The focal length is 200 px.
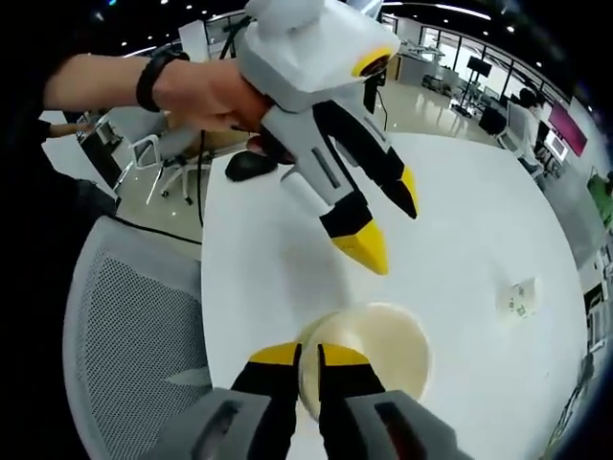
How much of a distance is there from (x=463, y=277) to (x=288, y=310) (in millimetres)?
264

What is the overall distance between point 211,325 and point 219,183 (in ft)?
0.838

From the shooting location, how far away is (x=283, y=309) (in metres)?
0.232

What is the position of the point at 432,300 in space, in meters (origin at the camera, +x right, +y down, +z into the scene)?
(0.169, 0.074, 0.227)

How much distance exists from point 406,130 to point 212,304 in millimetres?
2429

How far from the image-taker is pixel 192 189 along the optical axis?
1.488 meters

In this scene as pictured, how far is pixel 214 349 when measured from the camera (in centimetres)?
20.7

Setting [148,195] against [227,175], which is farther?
[148,195]

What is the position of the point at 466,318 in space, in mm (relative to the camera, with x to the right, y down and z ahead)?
(231, 105, 209)

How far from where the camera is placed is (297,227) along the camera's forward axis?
288 mm

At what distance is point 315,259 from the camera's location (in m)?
0.263

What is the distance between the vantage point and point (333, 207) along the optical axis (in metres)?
0.116

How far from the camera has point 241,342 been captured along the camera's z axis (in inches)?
8.36

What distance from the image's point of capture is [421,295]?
0.232 metres

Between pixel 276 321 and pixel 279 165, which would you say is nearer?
pixel 276 321

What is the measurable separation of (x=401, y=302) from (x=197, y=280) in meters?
0.284

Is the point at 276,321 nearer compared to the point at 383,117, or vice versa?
the point at 276,321
